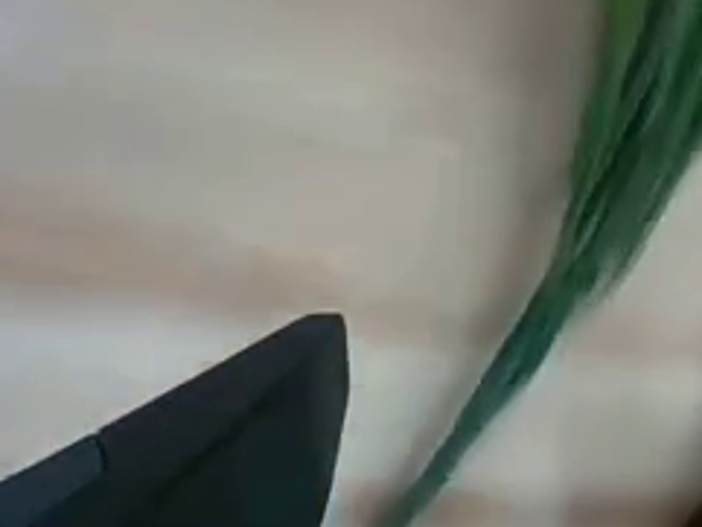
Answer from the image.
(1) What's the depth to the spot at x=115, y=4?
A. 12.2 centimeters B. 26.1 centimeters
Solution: A
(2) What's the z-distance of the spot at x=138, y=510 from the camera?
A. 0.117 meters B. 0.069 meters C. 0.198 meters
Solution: B
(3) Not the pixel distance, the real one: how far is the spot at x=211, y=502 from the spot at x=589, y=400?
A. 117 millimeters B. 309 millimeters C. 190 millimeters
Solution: A
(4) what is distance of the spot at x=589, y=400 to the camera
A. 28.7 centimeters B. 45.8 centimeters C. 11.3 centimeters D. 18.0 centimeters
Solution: D
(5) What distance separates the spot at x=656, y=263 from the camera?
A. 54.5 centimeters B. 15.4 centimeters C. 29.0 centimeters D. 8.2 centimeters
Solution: B
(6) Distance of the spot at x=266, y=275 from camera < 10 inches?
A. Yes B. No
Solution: A
